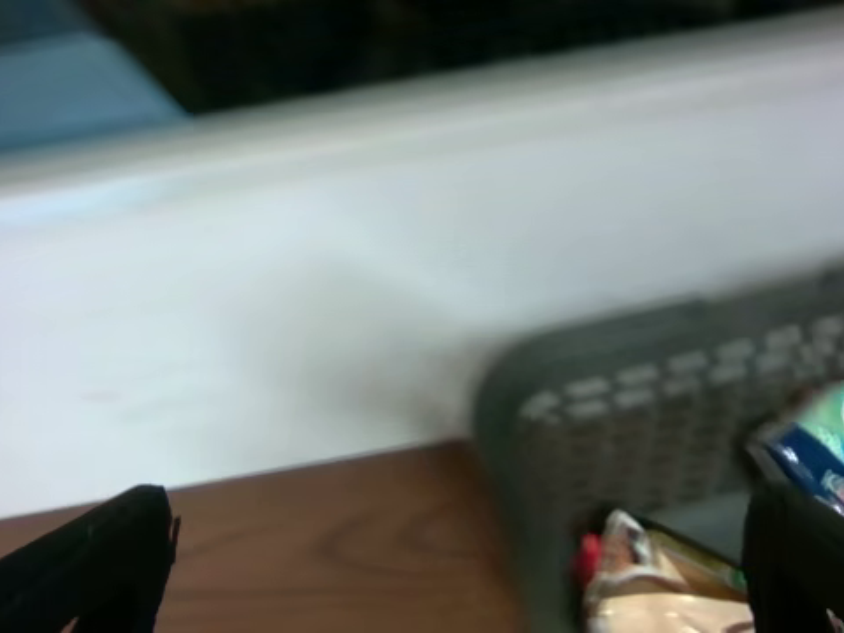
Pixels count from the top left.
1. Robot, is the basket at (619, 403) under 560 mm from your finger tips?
yes
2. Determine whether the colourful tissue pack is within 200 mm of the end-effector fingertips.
no
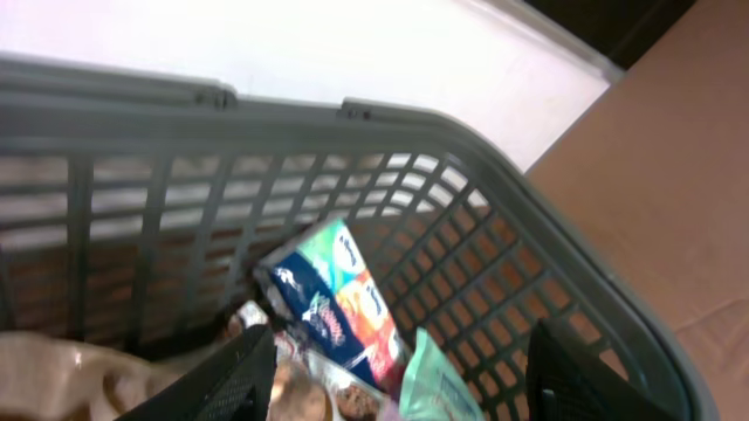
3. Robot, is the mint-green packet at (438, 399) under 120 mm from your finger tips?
no
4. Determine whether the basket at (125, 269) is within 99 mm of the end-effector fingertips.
no
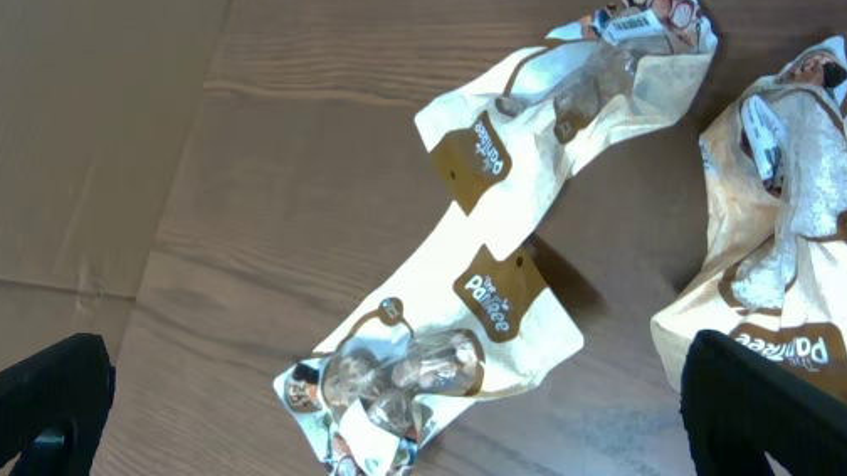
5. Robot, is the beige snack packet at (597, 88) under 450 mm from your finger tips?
yes
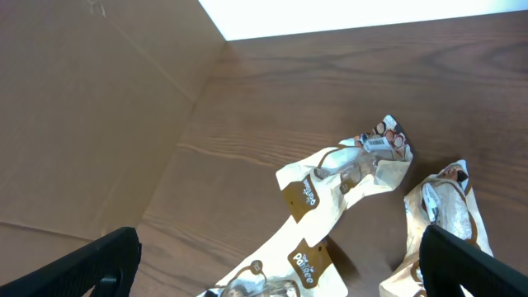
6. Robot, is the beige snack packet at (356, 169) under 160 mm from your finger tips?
no
